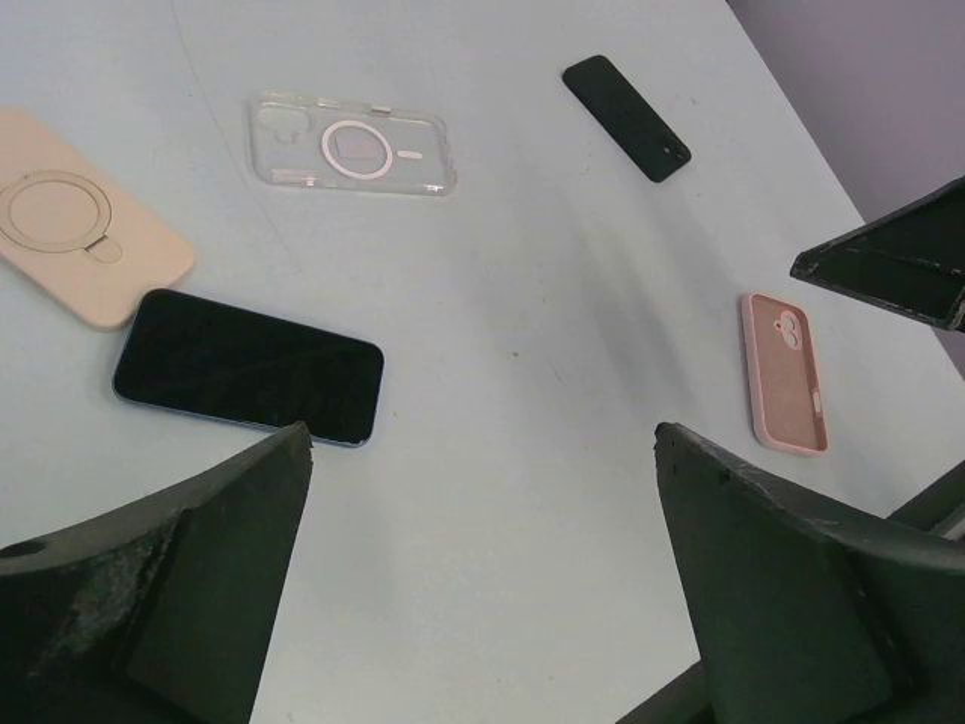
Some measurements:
### What is the current distance between the fingertips and the beige case near (76, 233)?
Options: 33 cm | 20 cm | 53 cm
33 cm

